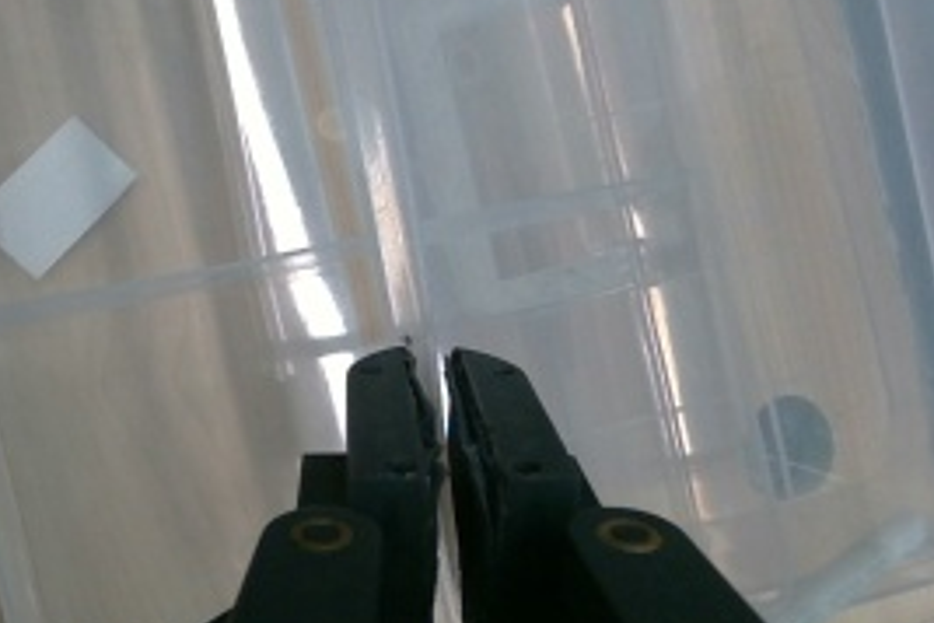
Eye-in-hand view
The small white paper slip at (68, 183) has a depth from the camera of 280 millimetres.
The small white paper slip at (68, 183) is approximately 32 millimetres in width.
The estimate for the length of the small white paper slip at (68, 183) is 51 millimetres.
